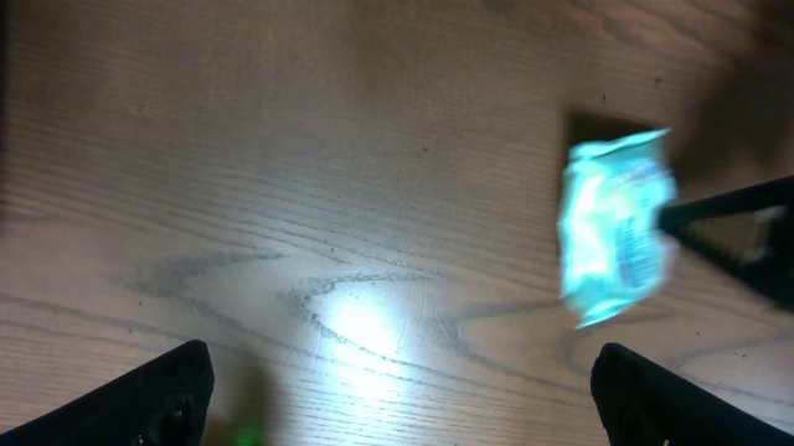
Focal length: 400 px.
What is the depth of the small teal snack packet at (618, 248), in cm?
30.5
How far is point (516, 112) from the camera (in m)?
0.266
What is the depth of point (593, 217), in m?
0.286
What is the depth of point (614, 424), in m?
0.087
